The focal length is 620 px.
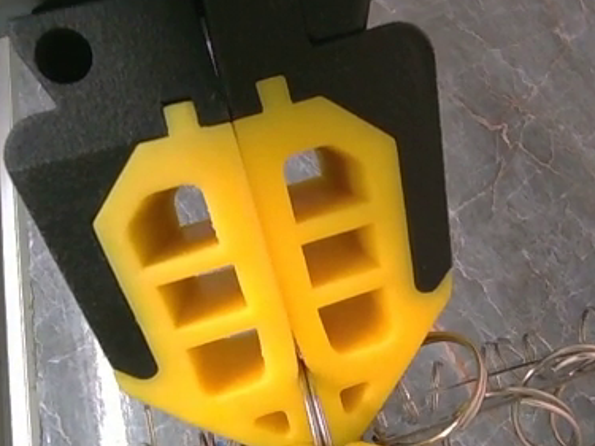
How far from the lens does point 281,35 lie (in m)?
0.08

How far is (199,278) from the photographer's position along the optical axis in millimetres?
99

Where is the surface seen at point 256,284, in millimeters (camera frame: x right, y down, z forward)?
(-6, 9, 89)

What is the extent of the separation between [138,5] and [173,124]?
0.01 m

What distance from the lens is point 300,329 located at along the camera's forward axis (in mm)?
95

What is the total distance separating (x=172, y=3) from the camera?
0.08 metres

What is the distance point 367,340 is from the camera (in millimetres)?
99

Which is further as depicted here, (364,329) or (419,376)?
(419,376)

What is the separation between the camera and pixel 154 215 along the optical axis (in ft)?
0.29

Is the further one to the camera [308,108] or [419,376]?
[419,376]

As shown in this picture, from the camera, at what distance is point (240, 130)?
8.1cm

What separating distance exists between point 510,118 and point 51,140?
0.27 metres

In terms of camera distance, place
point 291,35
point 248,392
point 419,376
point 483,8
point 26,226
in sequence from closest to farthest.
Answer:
1. point 291,35
2. point 248,392
3. point 419,376
4. point 26,226
5. point 483,8

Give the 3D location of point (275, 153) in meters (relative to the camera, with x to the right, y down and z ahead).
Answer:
(-0.003, -0.009, 0.083)

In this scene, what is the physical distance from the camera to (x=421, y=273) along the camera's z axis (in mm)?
94

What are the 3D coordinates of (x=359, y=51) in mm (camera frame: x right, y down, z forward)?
(8, -22, 79)

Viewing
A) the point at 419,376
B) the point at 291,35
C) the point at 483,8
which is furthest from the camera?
the point at 483,8

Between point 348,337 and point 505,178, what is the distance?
0.22 meters

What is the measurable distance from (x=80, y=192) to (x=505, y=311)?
0.23m

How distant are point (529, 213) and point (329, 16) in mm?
238

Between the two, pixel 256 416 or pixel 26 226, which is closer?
pixel 256 416

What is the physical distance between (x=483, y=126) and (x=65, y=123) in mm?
262

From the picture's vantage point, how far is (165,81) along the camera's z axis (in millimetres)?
78
